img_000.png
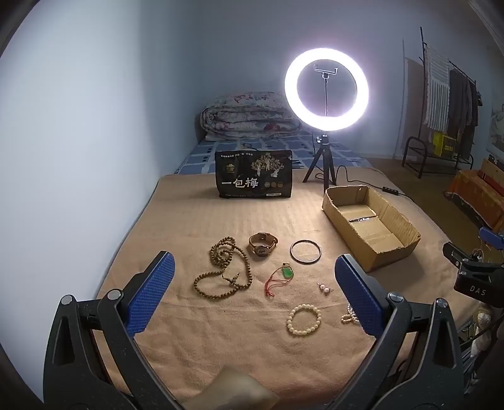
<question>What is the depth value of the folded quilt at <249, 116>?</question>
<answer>49.2 in</answer>
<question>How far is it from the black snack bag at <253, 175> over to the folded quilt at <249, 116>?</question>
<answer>32.2 in</answer>
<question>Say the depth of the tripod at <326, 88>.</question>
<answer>18.9 in</answer>
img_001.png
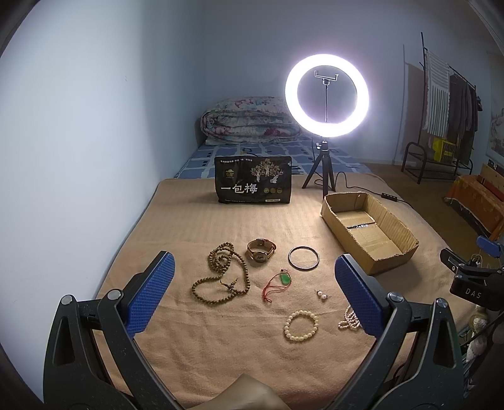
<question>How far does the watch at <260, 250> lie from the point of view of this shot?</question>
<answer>17.3 in</answer>
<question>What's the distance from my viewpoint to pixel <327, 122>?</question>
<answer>21.1 in</answer>
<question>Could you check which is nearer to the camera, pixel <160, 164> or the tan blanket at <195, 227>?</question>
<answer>the tan blanket at <195, 227></answer>
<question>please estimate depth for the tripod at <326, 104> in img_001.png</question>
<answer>20.0 in</answer>
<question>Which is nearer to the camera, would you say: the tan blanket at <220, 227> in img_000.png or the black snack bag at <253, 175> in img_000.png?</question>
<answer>the tan blanket</answer>
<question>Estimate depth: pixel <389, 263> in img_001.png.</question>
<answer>12.4 in</answer>
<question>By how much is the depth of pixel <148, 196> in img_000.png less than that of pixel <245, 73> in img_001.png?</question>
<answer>31.9 in</answer>
